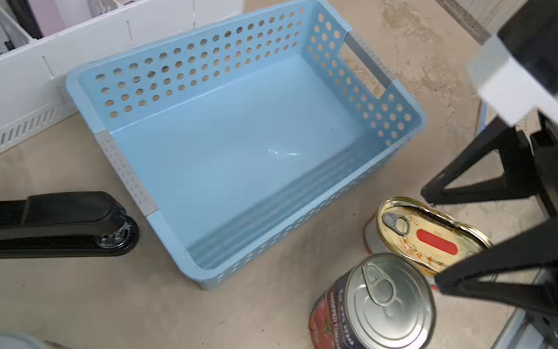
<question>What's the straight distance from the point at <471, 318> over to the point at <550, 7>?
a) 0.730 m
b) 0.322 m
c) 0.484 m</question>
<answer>b</answer>
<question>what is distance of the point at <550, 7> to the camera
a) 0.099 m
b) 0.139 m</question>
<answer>b</answer>
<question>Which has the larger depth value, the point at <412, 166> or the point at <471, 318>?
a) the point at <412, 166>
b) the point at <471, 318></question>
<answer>a</answer>
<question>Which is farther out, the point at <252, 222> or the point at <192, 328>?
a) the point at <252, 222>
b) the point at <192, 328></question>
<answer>a</answer>
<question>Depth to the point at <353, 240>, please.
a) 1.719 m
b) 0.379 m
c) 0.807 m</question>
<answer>b</answer>
